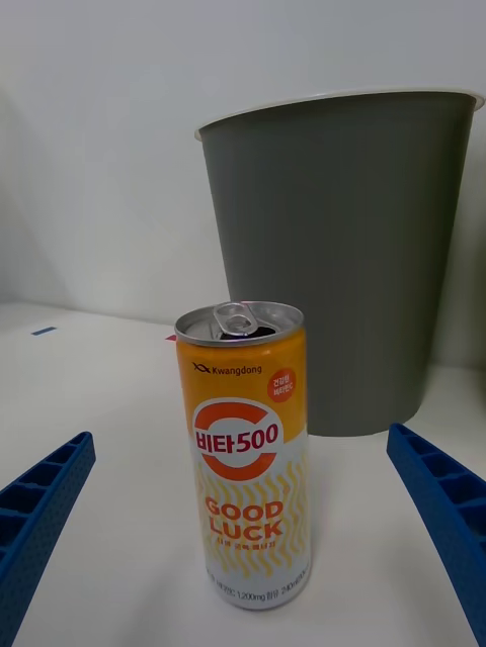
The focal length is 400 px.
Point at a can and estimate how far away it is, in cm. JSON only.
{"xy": [245, 389], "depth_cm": 14.2}
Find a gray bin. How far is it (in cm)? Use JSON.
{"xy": [359, 218], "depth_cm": 23.6}
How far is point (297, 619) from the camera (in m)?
0.176
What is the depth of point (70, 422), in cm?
35.7
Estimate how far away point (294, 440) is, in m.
0.157
